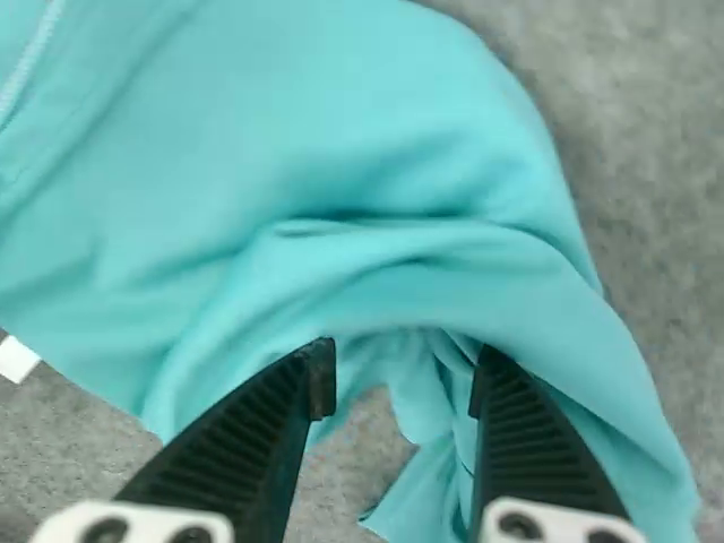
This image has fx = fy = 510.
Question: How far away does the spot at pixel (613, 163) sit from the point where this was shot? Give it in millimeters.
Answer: 162 millimeters.

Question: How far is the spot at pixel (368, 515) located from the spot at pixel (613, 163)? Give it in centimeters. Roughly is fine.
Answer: 18 centimeters.

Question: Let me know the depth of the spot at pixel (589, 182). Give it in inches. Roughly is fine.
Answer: 7 inches.

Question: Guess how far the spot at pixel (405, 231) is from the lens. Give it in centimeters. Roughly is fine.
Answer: 14 centimeters.

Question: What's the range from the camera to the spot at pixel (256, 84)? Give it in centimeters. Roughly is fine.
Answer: 14 centimeters.

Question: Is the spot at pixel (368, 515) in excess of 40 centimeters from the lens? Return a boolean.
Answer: False

